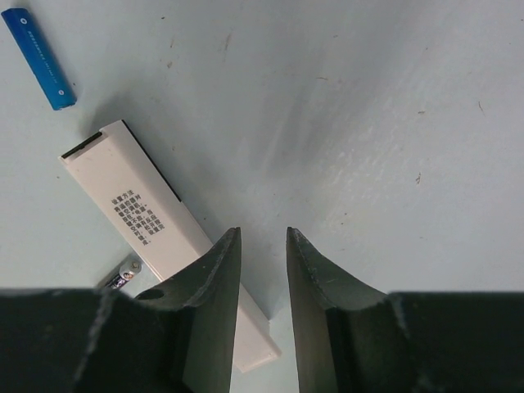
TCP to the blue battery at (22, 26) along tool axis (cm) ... 6.7
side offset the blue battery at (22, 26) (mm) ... left 107
